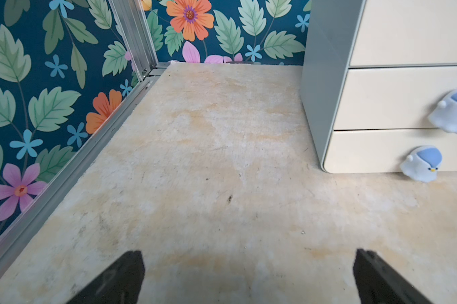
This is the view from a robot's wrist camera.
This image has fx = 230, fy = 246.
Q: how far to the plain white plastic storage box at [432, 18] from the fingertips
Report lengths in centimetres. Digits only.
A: 15.6
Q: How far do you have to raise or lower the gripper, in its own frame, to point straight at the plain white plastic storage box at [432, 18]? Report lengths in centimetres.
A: 8.5 up
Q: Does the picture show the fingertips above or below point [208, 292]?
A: above
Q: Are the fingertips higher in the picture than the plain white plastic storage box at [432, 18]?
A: no
